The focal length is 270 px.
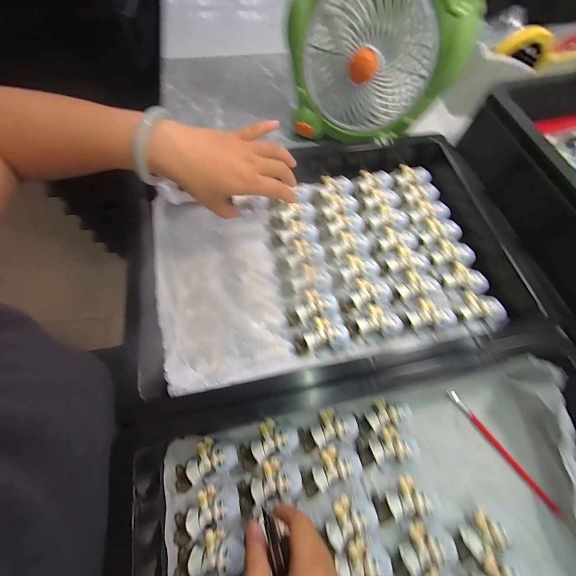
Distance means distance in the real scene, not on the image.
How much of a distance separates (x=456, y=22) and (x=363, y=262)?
1.010 ft

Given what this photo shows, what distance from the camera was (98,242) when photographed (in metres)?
1.078

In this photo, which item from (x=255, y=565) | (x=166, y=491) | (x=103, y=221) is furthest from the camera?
(x=103, y=221)

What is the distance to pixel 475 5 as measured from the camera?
0.313 meters

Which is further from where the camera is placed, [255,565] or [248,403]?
[248,403]

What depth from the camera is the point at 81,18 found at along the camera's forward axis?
51.1cm

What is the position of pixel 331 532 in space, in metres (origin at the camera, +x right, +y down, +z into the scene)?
(0.042, 0.236, 0.259)

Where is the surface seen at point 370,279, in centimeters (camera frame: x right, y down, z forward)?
(10.7, -1.1, 34.6)

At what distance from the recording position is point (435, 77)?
0.372 m

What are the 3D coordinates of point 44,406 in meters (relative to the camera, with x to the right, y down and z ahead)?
(-0.168, 0.082, 0.185)

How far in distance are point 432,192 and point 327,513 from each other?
0.428 metres

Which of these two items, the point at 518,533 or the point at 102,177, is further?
the point at 102,177

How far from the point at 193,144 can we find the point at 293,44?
29.2 cm

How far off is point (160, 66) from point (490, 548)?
0.949 metres

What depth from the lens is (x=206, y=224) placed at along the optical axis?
1.221 feet

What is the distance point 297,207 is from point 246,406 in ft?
0.882

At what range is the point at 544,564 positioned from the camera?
0.264 meters

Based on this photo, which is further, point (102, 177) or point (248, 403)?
point (102, 177)

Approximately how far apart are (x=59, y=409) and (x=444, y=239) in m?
0.443

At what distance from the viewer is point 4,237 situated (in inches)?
35.71

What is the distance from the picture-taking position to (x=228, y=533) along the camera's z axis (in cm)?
26.1

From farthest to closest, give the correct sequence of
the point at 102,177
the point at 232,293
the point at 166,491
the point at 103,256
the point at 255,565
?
1. the point at 103,256
2. the point at 102,177
3. the point at 232,293
4. the point at 166,491
5. the point at 255,565

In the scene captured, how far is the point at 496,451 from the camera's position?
0.310 m
